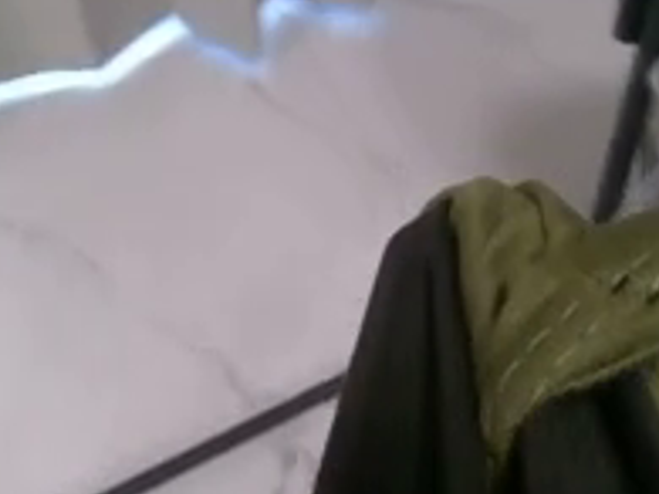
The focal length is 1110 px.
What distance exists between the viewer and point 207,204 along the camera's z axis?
1309 mm

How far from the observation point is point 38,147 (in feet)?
4.506

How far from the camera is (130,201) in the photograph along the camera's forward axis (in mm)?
1313

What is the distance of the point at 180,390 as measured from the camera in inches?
45.57

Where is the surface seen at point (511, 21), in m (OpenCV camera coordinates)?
(0.252, -0.305, 1.481)

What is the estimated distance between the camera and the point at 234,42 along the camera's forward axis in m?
1.440

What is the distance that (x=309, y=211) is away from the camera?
1.297 m

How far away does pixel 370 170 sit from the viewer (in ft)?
4.363

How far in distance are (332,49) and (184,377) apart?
52.4 centimetres

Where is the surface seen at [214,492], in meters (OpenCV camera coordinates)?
(-0.111, 0.245, 1.087)

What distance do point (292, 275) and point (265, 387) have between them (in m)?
0.145

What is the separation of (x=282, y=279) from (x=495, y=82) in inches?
15.99

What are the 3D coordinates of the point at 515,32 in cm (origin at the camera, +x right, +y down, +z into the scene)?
(25.5, -28.9, 146.7)

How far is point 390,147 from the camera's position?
135.1 centimetres

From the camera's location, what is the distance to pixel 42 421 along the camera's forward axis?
1.142 metres

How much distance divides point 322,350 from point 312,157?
0.280 metres

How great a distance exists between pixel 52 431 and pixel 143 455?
0.332ft
